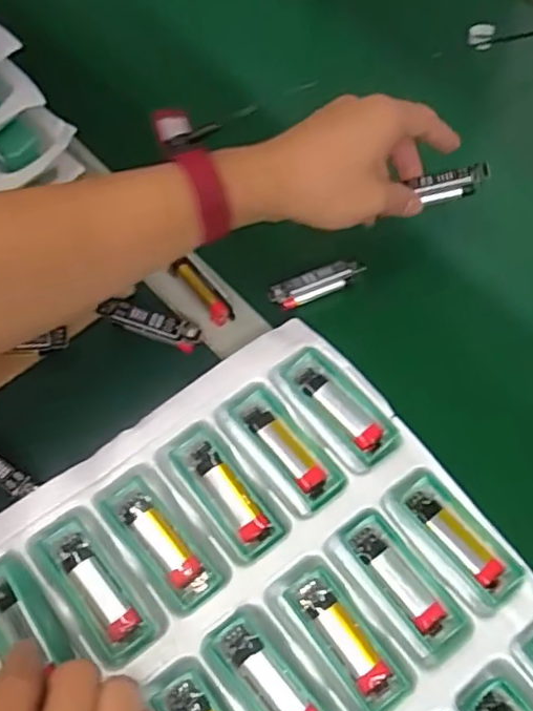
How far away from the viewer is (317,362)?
1.381ft

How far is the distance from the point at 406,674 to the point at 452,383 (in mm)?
281

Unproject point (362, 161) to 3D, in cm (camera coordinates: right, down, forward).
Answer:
(5.6, -11.1, 39.1)

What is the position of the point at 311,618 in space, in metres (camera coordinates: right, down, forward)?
(0.025, 0.148, 0.348)

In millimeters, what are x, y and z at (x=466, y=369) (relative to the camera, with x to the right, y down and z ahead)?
(171, 13, 549)

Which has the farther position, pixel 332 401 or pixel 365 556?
pixel 332 401

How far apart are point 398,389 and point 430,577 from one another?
0.744ft

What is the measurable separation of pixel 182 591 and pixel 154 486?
66 mm

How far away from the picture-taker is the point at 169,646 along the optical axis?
34.0 centimetres

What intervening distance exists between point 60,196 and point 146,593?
0.218 m

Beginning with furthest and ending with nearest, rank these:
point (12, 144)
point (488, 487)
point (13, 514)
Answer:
point (488, 487)
point (12, 144)
point (13, 514)

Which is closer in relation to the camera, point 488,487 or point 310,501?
point 310,501

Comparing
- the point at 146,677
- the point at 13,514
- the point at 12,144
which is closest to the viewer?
the point at 146,677

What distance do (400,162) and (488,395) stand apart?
0.210 metres

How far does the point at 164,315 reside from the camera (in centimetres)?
44.4

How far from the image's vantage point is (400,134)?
41.3cm

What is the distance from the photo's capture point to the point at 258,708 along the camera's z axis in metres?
0.324

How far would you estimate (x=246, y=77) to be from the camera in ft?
2.863

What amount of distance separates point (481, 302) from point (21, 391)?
0.363 metres

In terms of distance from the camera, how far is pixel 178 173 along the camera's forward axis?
0.371 m

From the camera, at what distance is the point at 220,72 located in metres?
0.877

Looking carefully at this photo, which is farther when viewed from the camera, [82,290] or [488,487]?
[488,487]

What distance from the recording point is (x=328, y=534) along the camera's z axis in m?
0.368
